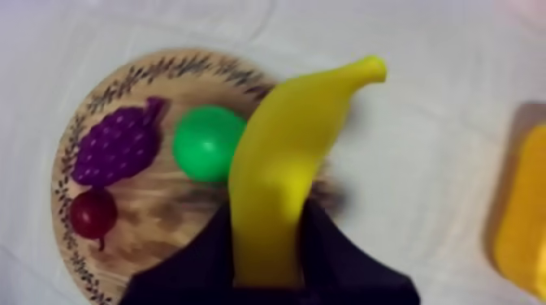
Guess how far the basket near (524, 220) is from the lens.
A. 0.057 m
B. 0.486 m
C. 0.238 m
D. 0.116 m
C. 0.238 m

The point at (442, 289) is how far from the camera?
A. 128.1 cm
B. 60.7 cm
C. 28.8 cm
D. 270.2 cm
C. 28.8 cm

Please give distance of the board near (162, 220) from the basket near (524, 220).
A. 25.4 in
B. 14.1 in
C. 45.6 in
B. 14.1 in

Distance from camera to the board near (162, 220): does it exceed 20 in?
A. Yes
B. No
B. No

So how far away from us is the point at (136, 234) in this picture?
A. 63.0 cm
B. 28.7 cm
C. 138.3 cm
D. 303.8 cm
B. 28.7 cm

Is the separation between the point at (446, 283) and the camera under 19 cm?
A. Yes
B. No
B. No

